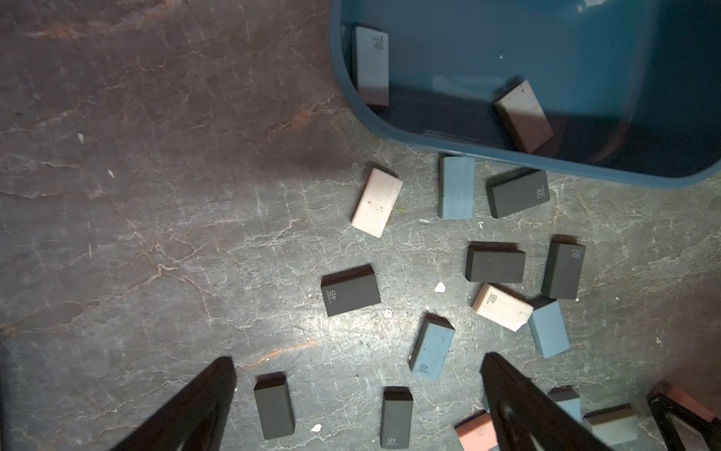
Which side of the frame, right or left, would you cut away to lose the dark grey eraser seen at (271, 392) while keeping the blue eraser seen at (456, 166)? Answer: left
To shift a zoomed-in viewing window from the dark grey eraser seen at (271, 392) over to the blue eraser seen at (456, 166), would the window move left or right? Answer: right
